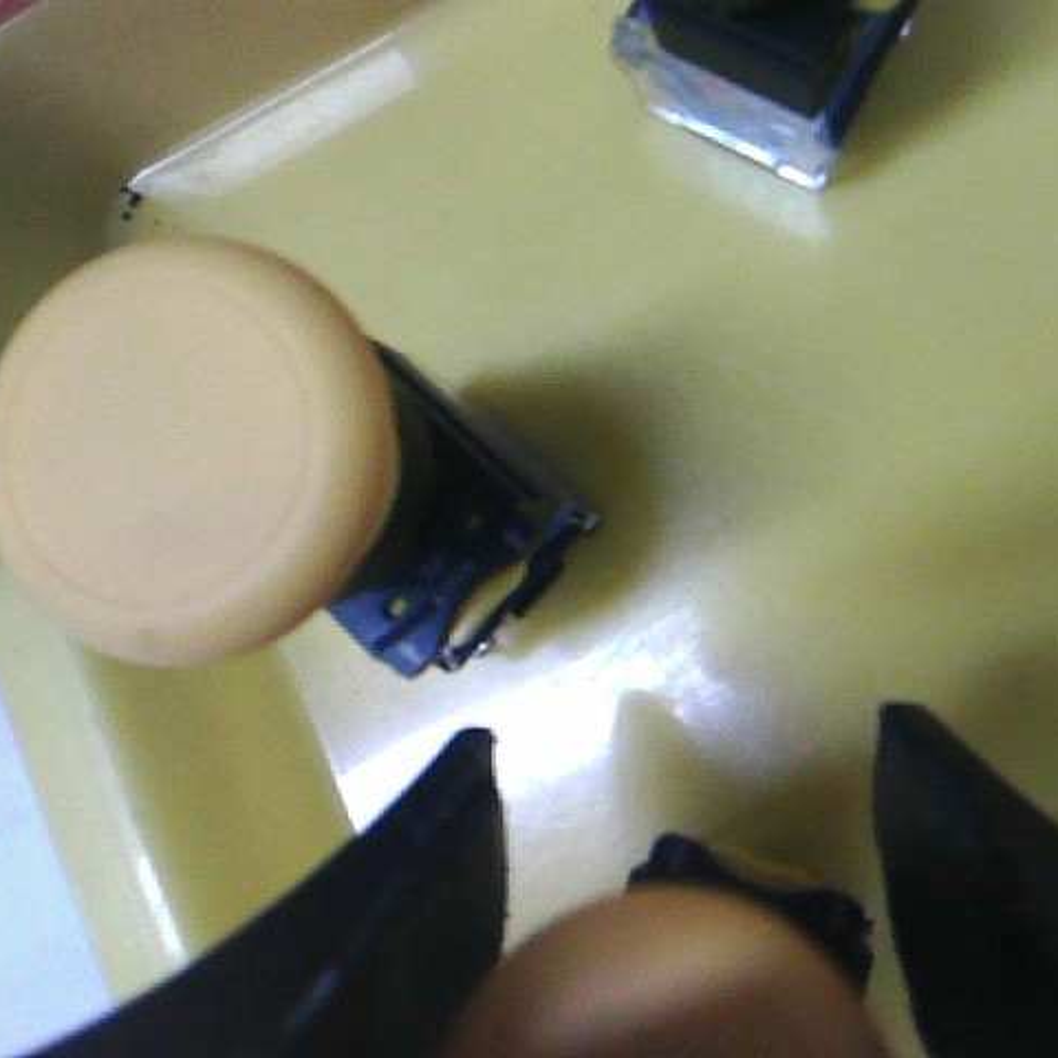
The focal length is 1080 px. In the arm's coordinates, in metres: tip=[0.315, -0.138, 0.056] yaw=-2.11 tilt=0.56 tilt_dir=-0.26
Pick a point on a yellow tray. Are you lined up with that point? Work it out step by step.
Yellow tray: pixel (995, 430)
Where the gripper would land: (753, 772)
Error right in the picture ≈ 0.037 m
Error up in the picture ≈ 0.049 m
Picture right, in the arm's axes = (cos(yaw), sin(yaw)) = (cos(-2.11), sin(-2.11)) = (-0.513, -0.858)
Picture up, in the arm's axes = (-sin(yaw), cos(yaw)) = (0.858, -0.513)
Move = error right × picture right + error up × picture up = 0.037 × (-0.513, -0.858) + 0.049 × (0.858, -0.513) = (0.023, -0.057) m
Target = tip + move = (0.315, -0.138) + (0.023, -0.057) = (0.338, -0.195) m
Length of the move = √(0.023² + (-0.057)²) = 0.061 m
Lined up (within 0.02 m)? 0.061 ≥ 0.02, so no
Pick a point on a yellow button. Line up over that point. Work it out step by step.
Yellow button: pixel (190, 452)
Where the gripper would land: (753, 772)
Error right in the picture ≈ -0.039 m
Error up in the picture ≈ 0.032 m
Picture right, in the arm's axes = (cos(yaw), sin(yaw)) = (cos(-2.11), sin(-2.11)) = (-0.513, -0.858)
Picture up, in the arm's axes = (-sin(yaw), cos(yaw)) = (0.858, -0.513)
Move = error right × picture right + error up × picture up = -0.039 × (-0.513, -0.858) + 0.032 × (0.858, -0.513) = (0.047, 0.017) m
Target = tip + move = (0.315, -0.138) + (0.047, 0.017) = (0.362, -0.121) m
Length of the move = √(0.047² + 0.017²) = 0.050 m
Already lined up (within 0.02 m)? 0.050 ≥ 0.02, so no
